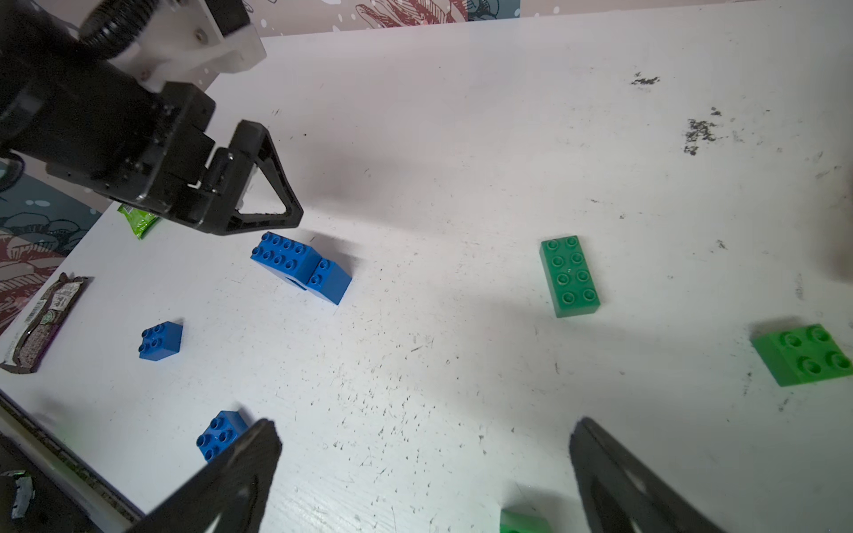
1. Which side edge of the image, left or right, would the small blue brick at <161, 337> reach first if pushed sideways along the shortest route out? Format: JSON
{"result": "left"}
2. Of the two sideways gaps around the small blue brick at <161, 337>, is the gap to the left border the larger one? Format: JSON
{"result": "no"}
